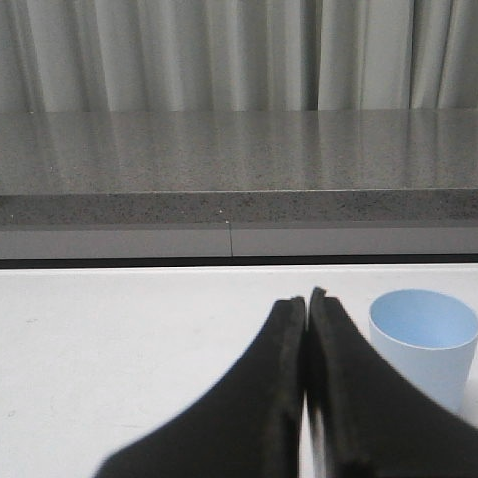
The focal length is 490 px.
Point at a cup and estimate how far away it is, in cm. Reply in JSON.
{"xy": [425, 331], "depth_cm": 37.3}
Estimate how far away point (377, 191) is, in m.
0.558
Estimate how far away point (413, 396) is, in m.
0.075
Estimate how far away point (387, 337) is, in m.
0.313
